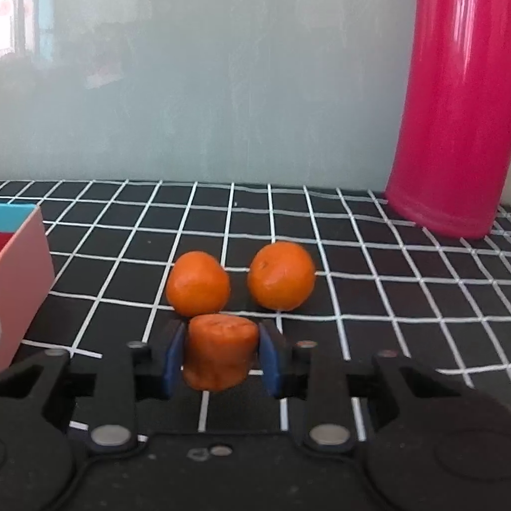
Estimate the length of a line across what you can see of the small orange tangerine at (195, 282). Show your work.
Real size ≈ 3.7 cm
Edge pixels: (165, 288), (228, 277)
Size in the image = √((228 − 165)² + (288 − 277)²) = 64 px
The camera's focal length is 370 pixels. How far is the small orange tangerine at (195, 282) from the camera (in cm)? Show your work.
Depth = focal length × real size ÷ size in the image = 370 × 3.7 ÷ 64 = 21.4 cm
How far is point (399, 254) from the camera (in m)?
0.292
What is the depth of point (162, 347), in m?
0.102
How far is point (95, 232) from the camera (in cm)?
30.8
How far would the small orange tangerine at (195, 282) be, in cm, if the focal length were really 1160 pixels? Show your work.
Depth = focal length × real size ÷ size in the image = 1160 × 3.7 ÷ 64 = 67.1 cm
